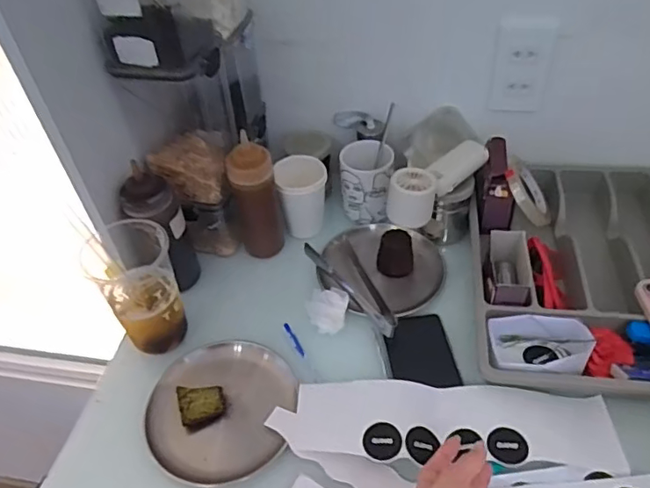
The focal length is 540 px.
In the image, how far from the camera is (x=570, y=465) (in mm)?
524

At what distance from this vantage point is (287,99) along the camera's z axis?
79.2 cm

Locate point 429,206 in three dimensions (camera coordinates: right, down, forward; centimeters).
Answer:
(12.6, -4.5, 65.1)

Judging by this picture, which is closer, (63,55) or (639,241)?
(63,55)

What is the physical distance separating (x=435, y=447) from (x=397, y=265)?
244 mm

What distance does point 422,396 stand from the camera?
571 mm

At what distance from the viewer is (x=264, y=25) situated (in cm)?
71.0

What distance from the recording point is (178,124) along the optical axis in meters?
0.732

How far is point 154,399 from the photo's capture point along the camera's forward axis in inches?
23.50

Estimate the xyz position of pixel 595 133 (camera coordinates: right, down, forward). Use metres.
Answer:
(0.462, -0.189, 0.926)

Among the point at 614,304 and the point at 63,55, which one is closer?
the point at 63,55

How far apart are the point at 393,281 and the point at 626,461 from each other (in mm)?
319

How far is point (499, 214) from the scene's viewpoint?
713 millimetres

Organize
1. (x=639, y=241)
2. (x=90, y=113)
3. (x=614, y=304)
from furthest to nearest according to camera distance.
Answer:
1. (x=639, y=241)
2. (x=614, y=304)
3. (x=90, y=113)

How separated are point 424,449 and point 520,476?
9.3 centimetres

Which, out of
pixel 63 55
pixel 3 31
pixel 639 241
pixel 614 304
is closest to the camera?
pixel 3 31

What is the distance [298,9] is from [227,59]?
12.7 cm

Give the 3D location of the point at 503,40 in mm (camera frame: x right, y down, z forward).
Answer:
(223, -254, 675)

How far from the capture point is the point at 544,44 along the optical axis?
0.672 m

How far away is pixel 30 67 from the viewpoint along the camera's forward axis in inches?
18.93

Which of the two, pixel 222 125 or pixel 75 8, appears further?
pixel 222 125

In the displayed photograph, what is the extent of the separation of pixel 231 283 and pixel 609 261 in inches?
19.53

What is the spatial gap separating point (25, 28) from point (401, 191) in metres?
0.408
